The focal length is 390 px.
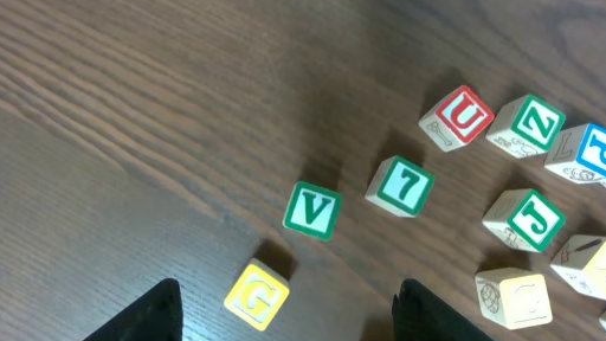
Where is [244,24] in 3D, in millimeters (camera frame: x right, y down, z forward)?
(-43, -108, 280)

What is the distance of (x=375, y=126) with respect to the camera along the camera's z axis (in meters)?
0.28

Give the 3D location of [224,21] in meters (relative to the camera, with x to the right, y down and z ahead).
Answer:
(-0.058, -0.109, 0.279)

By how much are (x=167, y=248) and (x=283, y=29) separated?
17.7 cm

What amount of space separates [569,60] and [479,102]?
0.10 meters

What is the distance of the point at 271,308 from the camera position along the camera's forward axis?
0.23 m

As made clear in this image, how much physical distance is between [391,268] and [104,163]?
21.1 cm

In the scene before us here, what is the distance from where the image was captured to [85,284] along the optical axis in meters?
0.25

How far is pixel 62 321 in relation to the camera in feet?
0.81

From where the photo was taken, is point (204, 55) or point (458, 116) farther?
point (204, 55)

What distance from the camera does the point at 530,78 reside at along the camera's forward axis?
0.29 metres

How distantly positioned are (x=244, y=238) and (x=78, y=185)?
120 mm

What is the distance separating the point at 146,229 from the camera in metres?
0.26

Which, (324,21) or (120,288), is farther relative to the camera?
(324,21)

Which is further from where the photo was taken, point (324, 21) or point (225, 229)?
point (324, 21)

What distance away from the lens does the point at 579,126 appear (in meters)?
0.27

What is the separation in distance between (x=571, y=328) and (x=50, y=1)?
0.44 m

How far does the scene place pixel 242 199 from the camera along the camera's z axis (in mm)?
266

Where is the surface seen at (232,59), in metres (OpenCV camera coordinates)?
(-0.051, -0.080, 0.276)

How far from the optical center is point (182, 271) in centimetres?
25.7

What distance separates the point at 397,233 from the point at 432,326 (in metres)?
0.20
